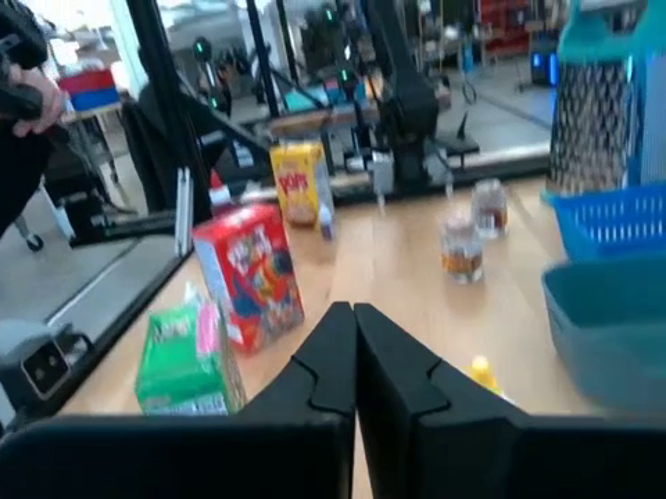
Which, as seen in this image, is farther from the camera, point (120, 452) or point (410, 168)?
point (410, 168)

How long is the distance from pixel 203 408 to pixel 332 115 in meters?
1.818

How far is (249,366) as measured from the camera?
0.401m

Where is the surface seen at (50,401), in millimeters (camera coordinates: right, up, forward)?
(-252, -136, 390)

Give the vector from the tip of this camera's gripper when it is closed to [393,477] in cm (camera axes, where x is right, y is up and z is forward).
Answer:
(0.4, -1.9, -3.7)

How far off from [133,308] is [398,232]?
1.172ft

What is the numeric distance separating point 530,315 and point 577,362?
4.30 inches

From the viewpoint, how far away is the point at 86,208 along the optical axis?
809mm

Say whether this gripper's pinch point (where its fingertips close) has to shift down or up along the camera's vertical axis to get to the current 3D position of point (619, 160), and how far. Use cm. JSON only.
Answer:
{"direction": "up", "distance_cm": 12.0}

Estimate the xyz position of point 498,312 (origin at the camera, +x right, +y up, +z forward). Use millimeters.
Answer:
(148, -56, 410)

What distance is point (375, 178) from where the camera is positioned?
2.477 ft

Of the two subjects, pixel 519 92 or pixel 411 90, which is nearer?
pixel 411 90

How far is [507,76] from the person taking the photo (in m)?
4.950

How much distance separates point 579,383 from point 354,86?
1893mm

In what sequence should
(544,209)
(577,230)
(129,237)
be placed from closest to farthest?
(577,230) → (544,209) → (129,237)

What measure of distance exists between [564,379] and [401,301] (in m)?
0.167

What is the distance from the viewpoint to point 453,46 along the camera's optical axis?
4655 millimetres

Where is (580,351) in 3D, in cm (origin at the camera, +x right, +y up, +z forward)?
(15.2, -6.3, 28.3)

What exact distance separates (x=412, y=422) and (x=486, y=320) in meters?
0.364

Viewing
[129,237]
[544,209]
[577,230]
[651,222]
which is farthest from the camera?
[129,237]

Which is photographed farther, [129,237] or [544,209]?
[129,237]

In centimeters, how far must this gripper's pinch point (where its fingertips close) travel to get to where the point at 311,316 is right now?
35.7

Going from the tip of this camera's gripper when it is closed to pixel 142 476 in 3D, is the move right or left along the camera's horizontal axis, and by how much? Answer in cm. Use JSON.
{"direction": "left", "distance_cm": 2.0}

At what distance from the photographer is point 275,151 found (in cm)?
67.0

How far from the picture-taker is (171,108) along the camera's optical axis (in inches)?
27.79

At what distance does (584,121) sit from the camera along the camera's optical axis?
0.547 m

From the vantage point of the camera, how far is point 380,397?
0.256 feet
